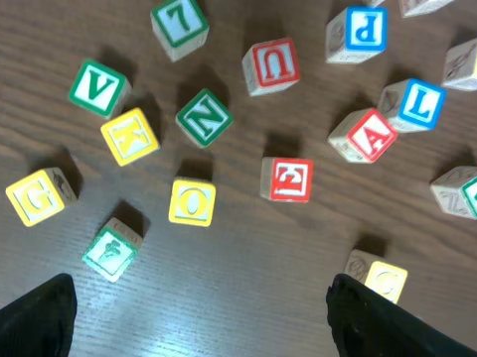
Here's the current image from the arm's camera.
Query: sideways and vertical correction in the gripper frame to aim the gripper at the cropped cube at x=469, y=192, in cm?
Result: right 20.4cm, then down 4.3cm
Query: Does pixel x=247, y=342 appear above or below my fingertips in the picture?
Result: below
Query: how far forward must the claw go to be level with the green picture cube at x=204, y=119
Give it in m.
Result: around 0.145m
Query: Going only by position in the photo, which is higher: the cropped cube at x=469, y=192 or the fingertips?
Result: the cropped cube at x=469, y=192
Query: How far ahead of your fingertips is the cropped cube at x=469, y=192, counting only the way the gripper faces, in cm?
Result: around 14.1cm
